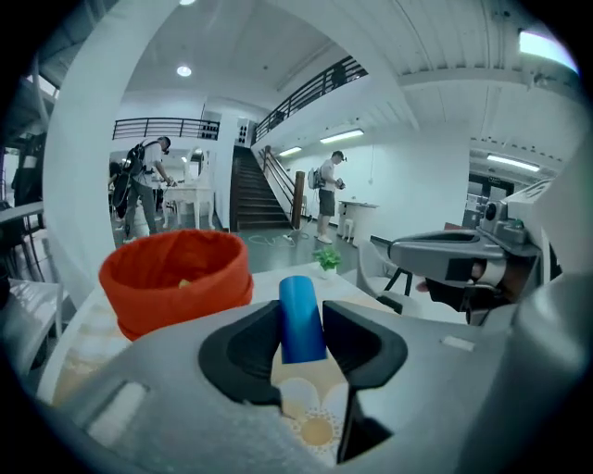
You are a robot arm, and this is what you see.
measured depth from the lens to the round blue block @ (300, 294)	0.10 m
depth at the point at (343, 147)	3.28 m
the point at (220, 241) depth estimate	0.22 m
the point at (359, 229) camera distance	2.29 m
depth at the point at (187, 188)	1.85 m
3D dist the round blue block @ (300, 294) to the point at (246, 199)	3.43 m
